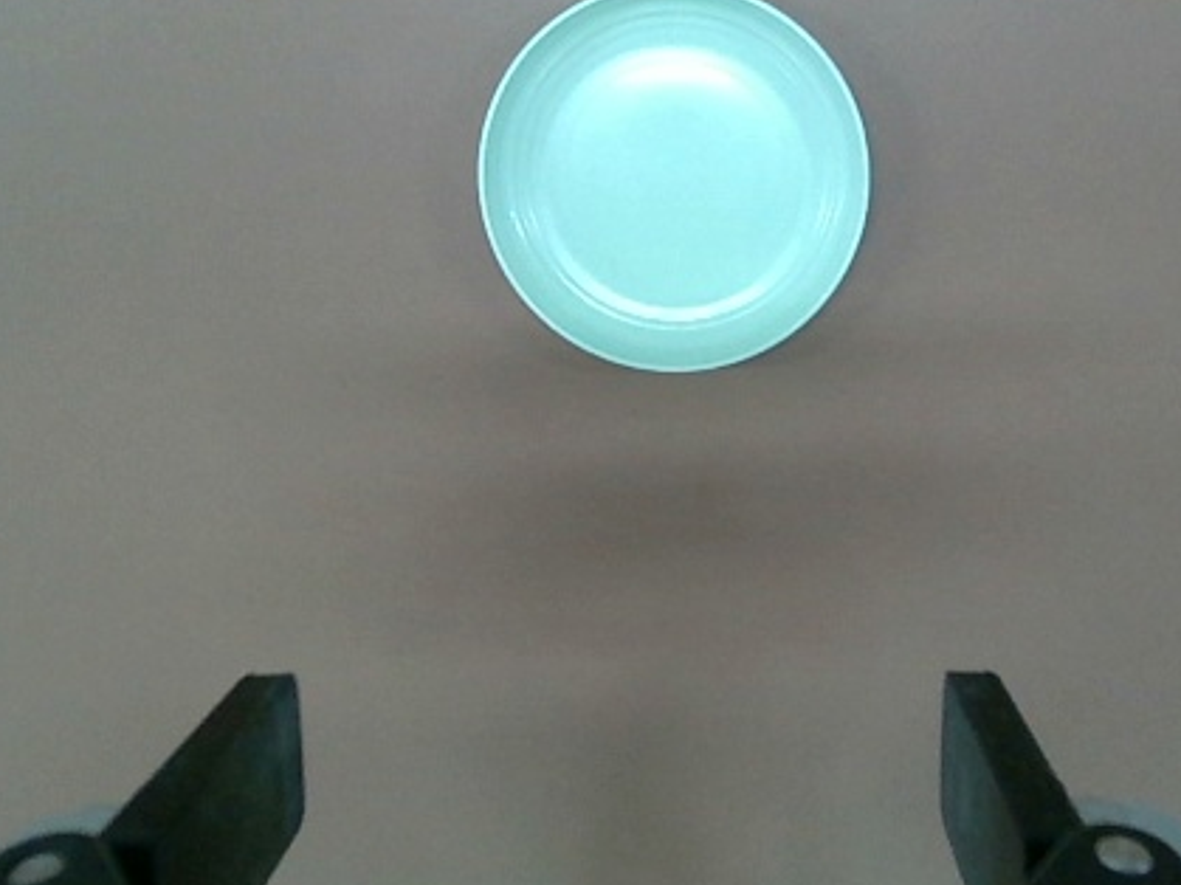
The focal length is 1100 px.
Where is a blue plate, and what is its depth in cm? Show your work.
Position in the image: (675, 139)
Endpoints: (480, 176), (866, 176)
Span in pixels = 866 - 480 = 386 px
True span ≈ 19.4 cm
Depth = focal length · true span / span in pixels = 1100 · 19.4 / 386 = 55.3 cm
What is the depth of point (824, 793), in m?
0.631
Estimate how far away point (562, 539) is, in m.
0.608
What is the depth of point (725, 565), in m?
0.609
